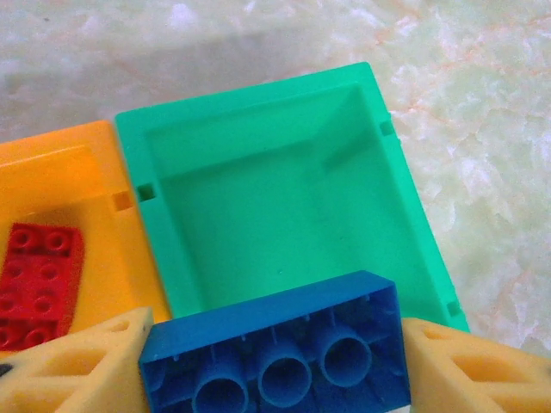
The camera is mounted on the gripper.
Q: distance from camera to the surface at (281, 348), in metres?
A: About 0.080 metres.
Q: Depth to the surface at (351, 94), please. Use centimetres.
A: About 16.7 centimetres.
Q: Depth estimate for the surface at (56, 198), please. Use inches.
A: About 7.1 inches.
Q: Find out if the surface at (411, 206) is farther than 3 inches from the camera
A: Yep.
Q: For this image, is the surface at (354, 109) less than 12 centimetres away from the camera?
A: Nope.
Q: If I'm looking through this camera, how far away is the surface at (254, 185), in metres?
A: About 0.221 metres.
